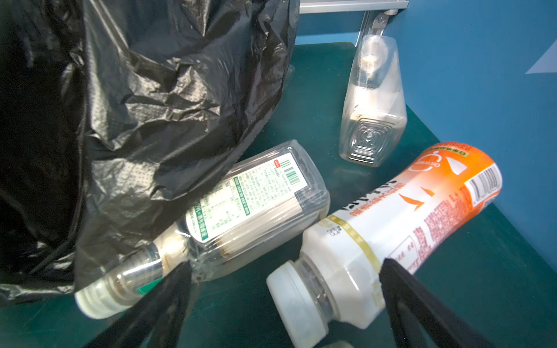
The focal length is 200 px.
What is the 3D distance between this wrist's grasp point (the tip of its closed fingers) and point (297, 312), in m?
0.026

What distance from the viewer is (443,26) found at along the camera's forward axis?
0.869ft

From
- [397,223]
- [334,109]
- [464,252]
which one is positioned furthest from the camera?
[334,109]

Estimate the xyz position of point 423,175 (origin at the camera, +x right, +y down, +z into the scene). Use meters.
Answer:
(0.106, 0.009, 0.144)

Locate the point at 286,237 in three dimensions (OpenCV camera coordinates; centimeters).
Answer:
(0.5, 5.1, 14.0)

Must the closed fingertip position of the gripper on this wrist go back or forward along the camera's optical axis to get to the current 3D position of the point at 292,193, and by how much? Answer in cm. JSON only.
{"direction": "forward", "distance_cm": 3.1}

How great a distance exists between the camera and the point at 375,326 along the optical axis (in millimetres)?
136

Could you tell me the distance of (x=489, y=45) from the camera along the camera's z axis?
0.702ft

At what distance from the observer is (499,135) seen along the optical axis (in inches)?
8.45

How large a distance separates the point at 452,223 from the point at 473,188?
0.031 meters

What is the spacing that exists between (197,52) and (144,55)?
0.081ft

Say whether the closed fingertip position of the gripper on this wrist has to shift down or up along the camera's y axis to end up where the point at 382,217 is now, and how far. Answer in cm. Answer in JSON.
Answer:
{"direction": "up", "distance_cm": 1.9}

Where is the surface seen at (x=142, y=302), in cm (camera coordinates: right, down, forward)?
(-5.0, 4.8, 7.1)

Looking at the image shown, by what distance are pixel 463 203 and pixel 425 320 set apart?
113mm

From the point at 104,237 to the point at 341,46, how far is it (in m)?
0.436

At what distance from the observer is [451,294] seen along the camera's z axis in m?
0.147

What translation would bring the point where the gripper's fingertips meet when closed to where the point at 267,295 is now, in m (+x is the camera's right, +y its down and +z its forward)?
(-0.008, 0.043, 0.050)

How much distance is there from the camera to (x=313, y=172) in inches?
5.42

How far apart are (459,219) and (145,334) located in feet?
0.609

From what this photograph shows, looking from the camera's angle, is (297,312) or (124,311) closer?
(297,312)

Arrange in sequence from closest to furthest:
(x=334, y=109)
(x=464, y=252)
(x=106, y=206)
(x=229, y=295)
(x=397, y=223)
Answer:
(x=106, y=206) → (x=397, y=223) → (x=229, y=295) → (x=464, y=252) → (x=334, y=109)

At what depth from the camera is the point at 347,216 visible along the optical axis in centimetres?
12.3

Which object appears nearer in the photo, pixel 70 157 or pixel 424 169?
pixel 70 157

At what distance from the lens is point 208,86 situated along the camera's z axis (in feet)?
0.348

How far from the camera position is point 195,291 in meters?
0.145

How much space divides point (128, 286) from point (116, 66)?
4.60 inches

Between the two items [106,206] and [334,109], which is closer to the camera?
[106,206]
